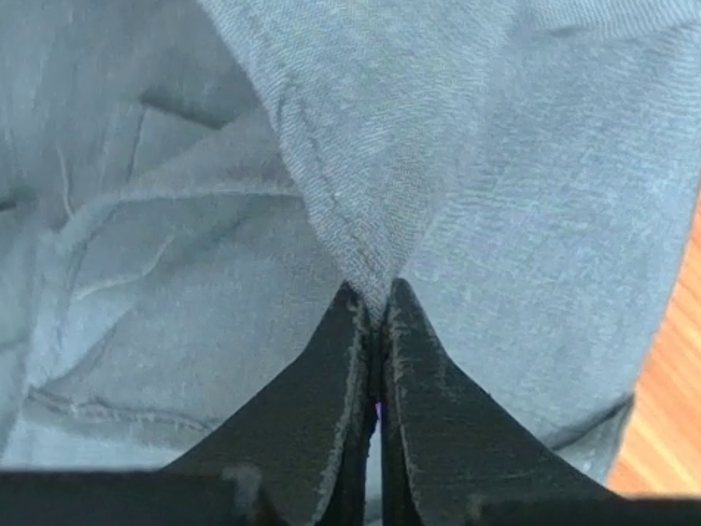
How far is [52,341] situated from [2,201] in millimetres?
39

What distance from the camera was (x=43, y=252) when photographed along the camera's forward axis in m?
0.251

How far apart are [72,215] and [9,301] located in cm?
3.2

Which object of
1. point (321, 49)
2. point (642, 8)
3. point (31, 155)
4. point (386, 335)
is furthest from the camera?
point (31, 155)

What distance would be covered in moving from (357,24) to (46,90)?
105mm

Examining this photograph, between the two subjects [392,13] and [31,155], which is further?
[31,155]

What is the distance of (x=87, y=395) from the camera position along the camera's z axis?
0.828 feet

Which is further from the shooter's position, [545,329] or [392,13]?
[545,329]

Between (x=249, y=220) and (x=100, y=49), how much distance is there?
56 millimetres

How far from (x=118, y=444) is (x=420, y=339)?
0.516ft

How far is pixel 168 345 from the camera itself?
0.244 metres

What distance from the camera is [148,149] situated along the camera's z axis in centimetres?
23.6

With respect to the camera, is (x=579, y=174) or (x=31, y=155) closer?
(x=579, y=174)

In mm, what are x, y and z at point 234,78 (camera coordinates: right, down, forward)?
(-28, -44, 228)

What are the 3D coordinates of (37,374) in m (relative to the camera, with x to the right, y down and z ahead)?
(-0.083, 0.029, 0.258)

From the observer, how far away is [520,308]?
0.196 meters

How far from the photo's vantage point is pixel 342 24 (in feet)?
0.543

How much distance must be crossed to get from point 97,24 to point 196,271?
0.215ft

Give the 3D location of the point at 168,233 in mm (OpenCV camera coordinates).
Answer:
(-45, -8, 242)

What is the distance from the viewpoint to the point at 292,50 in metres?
0.161

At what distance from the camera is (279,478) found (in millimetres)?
78

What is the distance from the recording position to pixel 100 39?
23.2 centimetres

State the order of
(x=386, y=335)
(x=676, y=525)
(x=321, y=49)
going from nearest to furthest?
(x=676, y=525), (x=386, y=335), (x=321, y=49)
